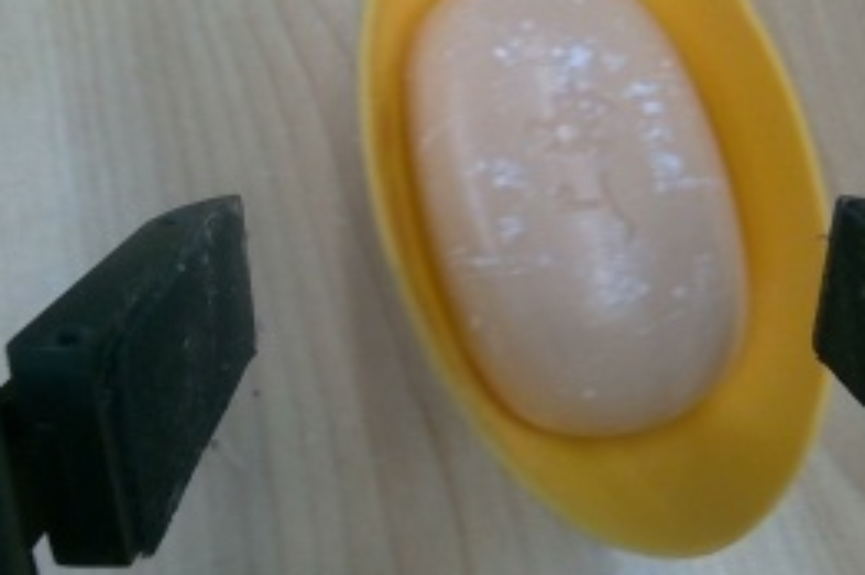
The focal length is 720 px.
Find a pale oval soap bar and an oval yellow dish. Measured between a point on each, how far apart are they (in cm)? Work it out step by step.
Pale oval soap bar: pixel (562, 143), depth ~ 13.0 cm
Oval yellow dish: pixel (665, 487), depth ~ 12.3 cm
Offset across the image ~ 6.2 cm
Depth offset = 13.0 - 12.3 = 0.7 cm
Straight-line distance = sqrt(offset across the image**2 + depth offset**2) = sqrt(6.2**2 + 0.7**2) = 6.2 cm
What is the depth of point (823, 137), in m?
0.18
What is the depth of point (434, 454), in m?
0.16
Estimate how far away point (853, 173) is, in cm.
18.2
